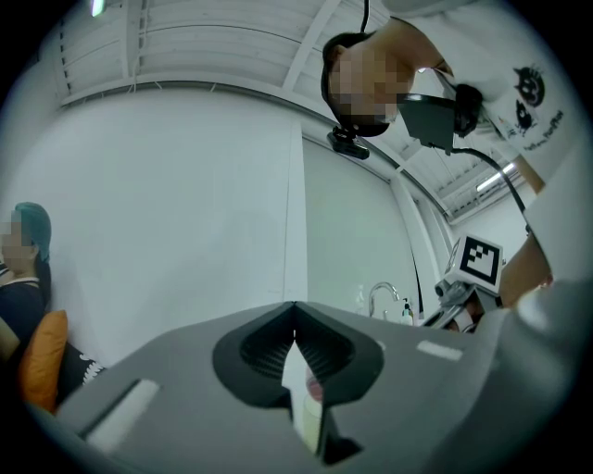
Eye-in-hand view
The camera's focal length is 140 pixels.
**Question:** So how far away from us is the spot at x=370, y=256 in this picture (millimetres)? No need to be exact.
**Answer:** 1023 mm

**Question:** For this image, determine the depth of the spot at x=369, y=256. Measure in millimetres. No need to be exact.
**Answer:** 1017 mm

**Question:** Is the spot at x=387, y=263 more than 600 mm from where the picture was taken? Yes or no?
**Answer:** Yes

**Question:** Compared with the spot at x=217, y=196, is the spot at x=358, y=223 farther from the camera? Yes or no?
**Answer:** Yes

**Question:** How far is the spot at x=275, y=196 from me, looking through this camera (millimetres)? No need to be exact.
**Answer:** 627 mm

